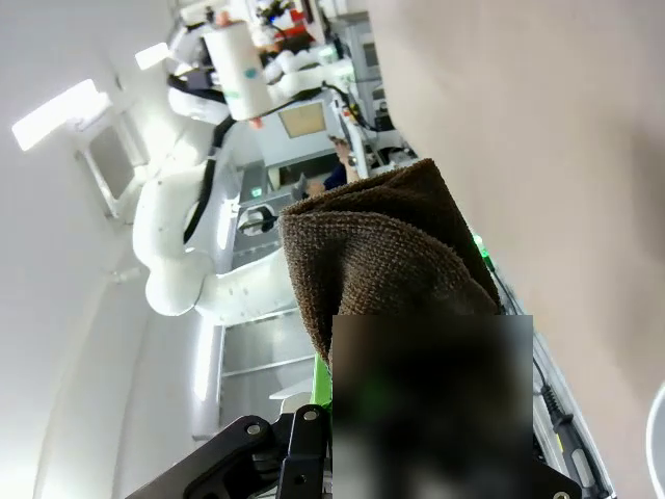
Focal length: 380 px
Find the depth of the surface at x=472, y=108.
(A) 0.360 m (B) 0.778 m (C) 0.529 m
(A) 0.360 m
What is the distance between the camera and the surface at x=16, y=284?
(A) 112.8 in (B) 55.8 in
(B) 55.8 in
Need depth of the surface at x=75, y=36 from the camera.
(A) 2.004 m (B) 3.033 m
(A) 2.004 m
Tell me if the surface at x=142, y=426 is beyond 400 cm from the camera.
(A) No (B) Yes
(A) No
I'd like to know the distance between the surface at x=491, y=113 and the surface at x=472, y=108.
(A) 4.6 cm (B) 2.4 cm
(A) 4.6 cm
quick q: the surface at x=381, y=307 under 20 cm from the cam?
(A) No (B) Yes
(B) Yes
